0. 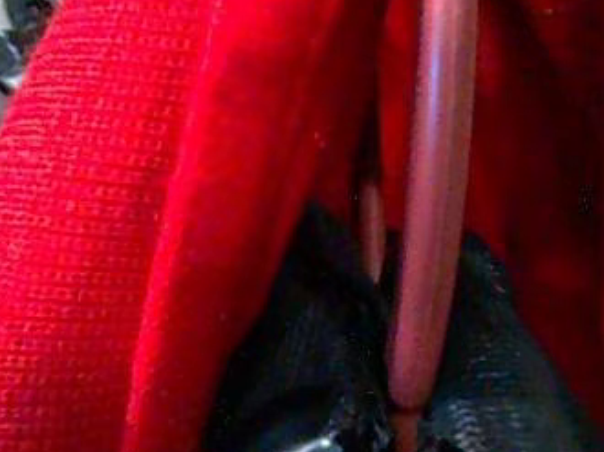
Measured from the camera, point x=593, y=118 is 9.1 cm away.
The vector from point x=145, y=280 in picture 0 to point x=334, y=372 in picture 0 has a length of 1.7 cm.
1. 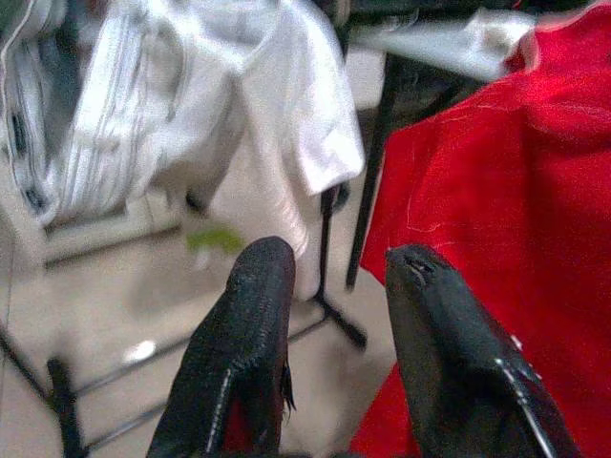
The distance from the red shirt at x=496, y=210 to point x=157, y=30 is 44.8 cm.
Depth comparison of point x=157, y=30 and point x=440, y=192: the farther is point x=157, y=30.
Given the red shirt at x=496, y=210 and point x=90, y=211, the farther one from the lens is point x=90, y=211.
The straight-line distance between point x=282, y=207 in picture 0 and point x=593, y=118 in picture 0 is 4.8 cm.
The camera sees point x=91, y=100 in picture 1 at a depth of 45.8 cm.
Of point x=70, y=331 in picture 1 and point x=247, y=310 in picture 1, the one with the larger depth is point x=70, y=331 in picture 1.
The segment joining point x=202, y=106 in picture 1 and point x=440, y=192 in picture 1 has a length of 36.9 cm.
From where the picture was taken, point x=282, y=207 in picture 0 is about 6.5 cm away.
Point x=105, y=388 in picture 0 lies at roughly 6.2 cm from the camera.
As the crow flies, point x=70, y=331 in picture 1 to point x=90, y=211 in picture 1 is 64.9 cm.
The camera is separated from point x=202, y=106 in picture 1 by 49.5 cm.
